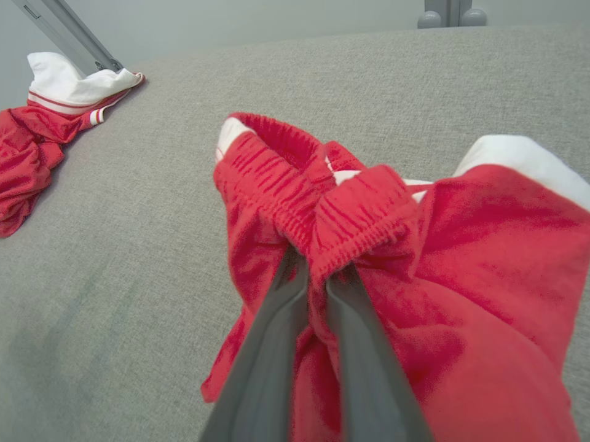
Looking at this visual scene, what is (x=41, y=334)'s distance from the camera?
252mm

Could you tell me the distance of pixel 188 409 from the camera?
17.2 cm

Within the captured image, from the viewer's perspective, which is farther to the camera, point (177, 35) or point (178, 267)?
point (177, 35)

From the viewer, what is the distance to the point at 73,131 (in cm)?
39.7

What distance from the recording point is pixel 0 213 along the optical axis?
328 millimetres

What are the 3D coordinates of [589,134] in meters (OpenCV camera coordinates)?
(0.168, -0.049, 0.162)

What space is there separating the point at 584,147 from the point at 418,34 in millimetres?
181

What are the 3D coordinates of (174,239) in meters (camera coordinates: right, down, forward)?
(-0.092, 0.014, 0.236)

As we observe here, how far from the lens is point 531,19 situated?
0.443 m

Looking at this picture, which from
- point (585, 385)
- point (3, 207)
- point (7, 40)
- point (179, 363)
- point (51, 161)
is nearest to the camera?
point (585, 385)

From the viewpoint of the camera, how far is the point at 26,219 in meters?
0.346

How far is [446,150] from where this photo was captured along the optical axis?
0.188m

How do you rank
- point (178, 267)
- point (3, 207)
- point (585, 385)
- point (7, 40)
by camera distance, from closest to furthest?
1. point (585, 385)
2. point (178, 267)
3. point (3, 207)
4. point (7, 40)

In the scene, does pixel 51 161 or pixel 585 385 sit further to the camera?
pixel 51 161

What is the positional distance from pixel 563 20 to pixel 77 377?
28.69 inches

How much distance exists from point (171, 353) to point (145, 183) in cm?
16.5

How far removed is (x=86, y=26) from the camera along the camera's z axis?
899 mm

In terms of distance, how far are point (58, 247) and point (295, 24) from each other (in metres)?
0.597

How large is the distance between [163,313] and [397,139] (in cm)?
19.8

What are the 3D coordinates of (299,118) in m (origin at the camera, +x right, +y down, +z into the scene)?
(0.004, -0.086, 0.254)

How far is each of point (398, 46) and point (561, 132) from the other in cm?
16.2

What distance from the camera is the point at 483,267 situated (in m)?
0.114

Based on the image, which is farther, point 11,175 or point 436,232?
point 11,175
